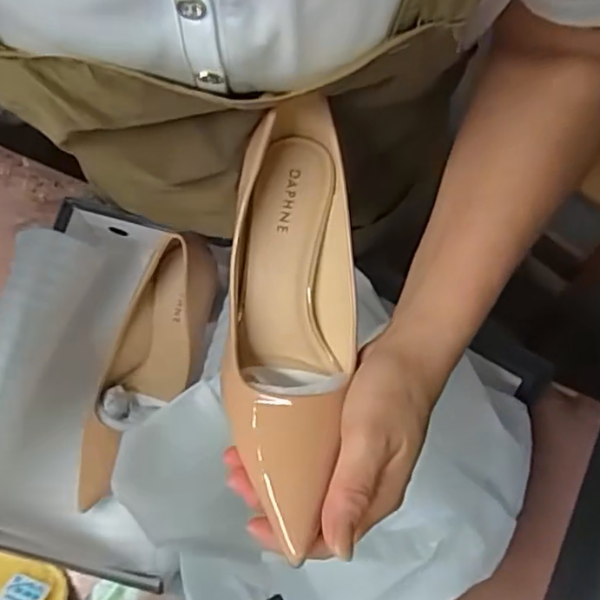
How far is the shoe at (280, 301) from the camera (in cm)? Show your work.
Edge pixels: (315, 94), (280, 553)
Physical size across the line of sight ≈ 25.8 cm
Size in the image = √((315 - 280)² + (553 - 94)²) = 460 px
Focal length ≈ 630 px
Distance from the camera = focal length × physical size / size in the image = 630 × 25.8 / 460 = 35.3 cm
